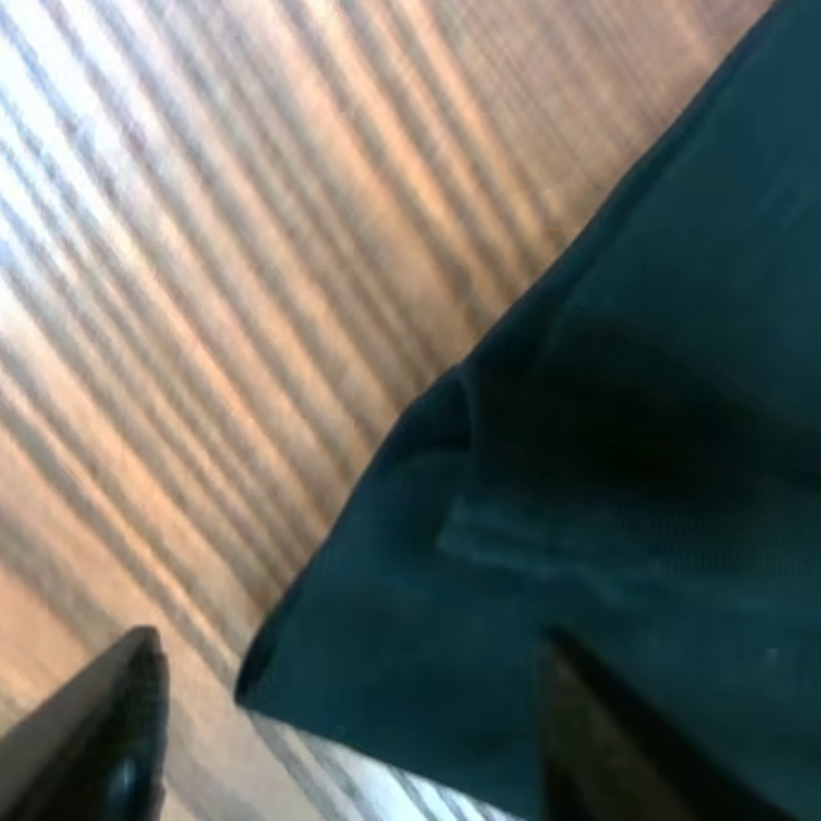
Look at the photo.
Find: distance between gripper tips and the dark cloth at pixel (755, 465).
Roughly 8 cm.
